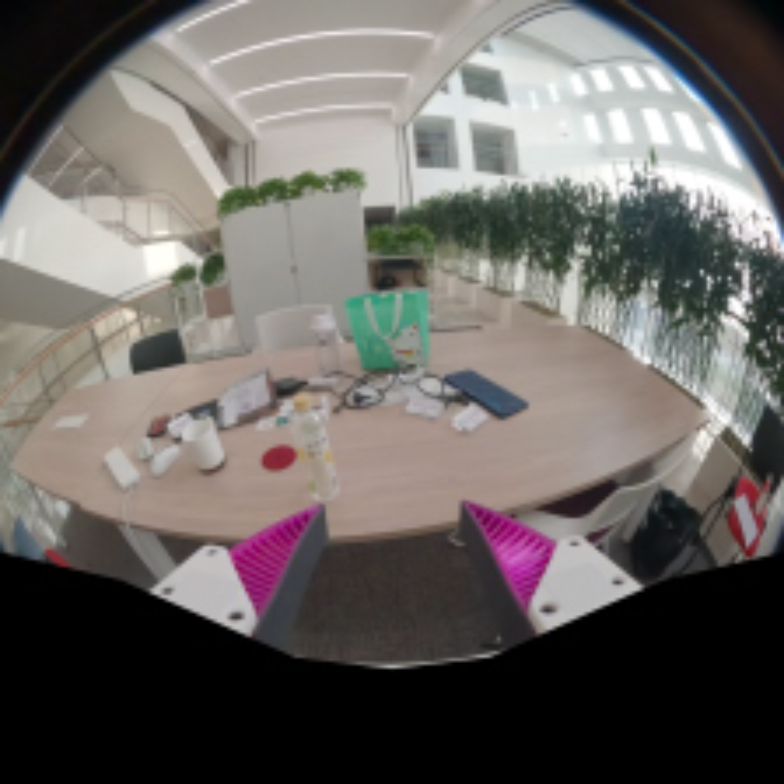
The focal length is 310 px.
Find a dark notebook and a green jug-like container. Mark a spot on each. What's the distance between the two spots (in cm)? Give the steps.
Dark notebook: pixel (488, 393), depth ≈ 86.5 cm
Green jug-like container: pixel (386, 330), depth ≈ 100.5 cm
Difference across the image ≈ 36.3 cm
Depth difference = 100.5 - 86.5 = 14.0 cm
Total distance = sqrt(difference across the image^2 + depth difference^2) = sqrt(36.3^2 + 14.0^2) = 38.9 cm
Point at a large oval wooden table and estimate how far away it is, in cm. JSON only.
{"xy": [386, 474], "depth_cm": 62.6}
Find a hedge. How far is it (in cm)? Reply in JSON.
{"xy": [614, 239], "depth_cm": 184.2}
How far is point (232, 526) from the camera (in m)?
0.50
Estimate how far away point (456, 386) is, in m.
0.92
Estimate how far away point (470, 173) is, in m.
5.29
